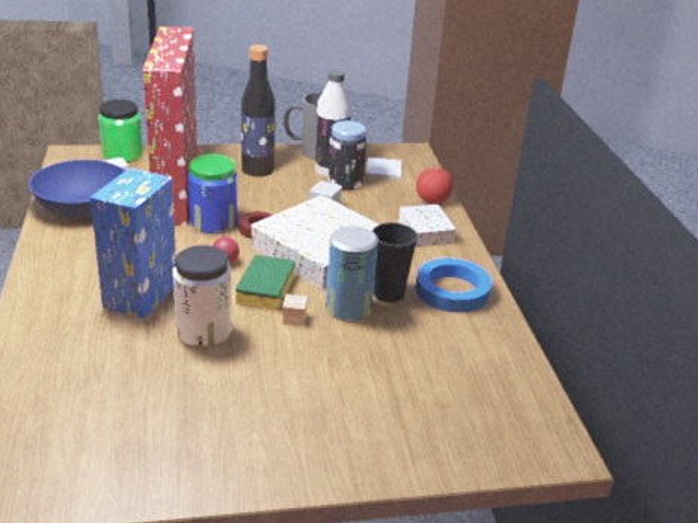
Range to point (x=15, y=382)?
Options: 1.070 m | 0.504 m
Answer: 1.070 m
What's the distance to the bowl at pixel (x=73, y=186) from the camera position?
Options: 2.394 m | 1.468 m
Answer: 1.468 m
From this vantage point, how far off is point (x=563, y=424)?
Options: 0.542 m | 1.057 m | 0.278 m
Answer: 1.057 m
What is the distance between the camera and the box at pixel (x=134, y=241)?
Options: 1.127 m | 0.519 m
Answer: 1.127 m
At what distance from the camera does the can at pixel (x=352, y=273) appear?
Options: 2.256 m | 1.164 m
Answer: 1.164 m
What's the depth to the cup at pixel (x=394, y=259)?
Options: 1.209 m | 1.903 m
Answer: 1.209 m
Which is closer to where the photo was taken from, point (x=293, y=305) or point (x=370, y=213)?
Options: point (x=293, y=305) | point (x=370, y=213)
Answer: point (x=293, y=305)
what depth is point (x=183, y=287) at
Options: 0.735 m | 1.095 m | 0.493 m | 0.331 m
Answer: 1.095 m
